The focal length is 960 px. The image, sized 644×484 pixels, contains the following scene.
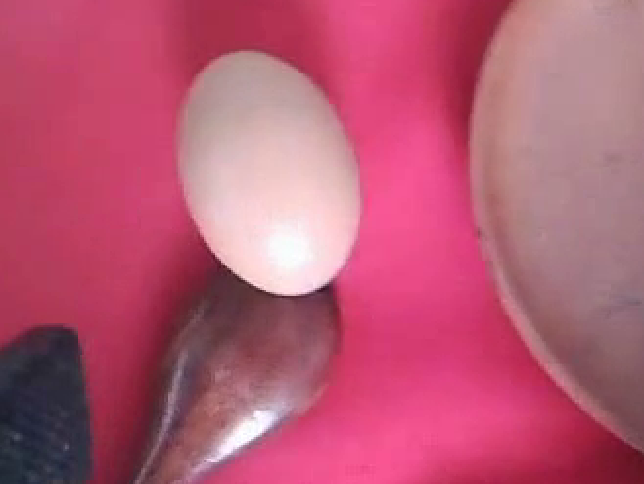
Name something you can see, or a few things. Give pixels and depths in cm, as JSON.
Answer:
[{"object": "smooth egg", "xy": [269, 173], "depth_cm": 21.4}, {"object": "red cloth", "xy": [2, 147], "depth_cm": 25.8}]

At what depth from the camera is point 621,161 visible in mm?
237

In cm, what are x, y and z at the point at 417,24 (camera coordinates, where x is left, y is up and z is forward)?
(-2.5, 5.7, 24.7)

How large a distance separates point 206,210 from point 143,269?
43 millimetres

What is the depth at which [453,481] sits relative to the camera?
0.248m

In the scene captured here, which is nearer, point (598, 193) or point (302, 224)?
point (302, 224)

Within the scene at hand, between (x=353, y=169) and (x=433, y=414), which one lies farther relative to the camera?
(x=433, y=414)

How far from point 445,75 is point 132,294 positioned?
99 millimetres

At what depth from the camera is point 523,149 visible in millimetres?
234

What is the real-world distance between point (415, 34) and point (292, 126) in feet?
0.168

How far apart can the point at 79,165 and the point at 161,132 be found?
0.075 ft

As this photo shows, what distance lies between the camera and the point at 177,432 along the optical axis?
0.246 m

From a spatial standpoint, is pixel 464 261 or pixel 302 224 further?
pixel 464 261

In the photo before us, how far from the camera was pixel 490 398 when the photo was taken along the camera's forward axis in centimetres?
24.7

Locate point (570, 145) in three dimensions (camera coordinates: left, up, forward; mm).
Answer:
(-62, 24, 236)

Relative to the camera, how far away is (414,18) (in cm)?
24.7

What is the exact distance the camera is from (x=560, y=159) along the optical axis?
236mm

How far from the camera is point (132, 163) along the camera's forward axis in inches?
10.05
